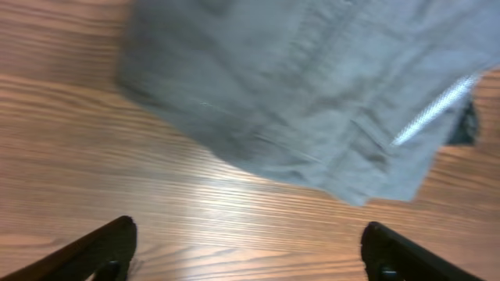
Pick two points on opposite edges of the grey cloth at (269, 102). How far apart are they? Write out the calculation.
Physical span ≈ 31.1 cm
Edge pixels: (137, 102), (466, 102)
Span in the image = 466 − 137 = 329 px
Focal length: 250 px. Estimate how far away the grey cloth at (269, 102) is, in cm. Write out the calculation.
Distance from the camera = focal length × physical span ÷ span in the image = 250 × 31.1 ÷ 329 = 23.6 cm
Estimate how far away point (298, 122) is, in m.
0.24
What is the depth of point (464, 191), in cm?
29.8
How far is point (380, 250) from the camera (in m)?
0.08
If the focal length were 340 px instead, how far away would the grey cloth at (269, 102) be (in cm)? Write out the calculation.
Distance from the camera = focal length × physical span ÷ span in the image = 340 × 31.1 ÷ 329 = 32.1 cm
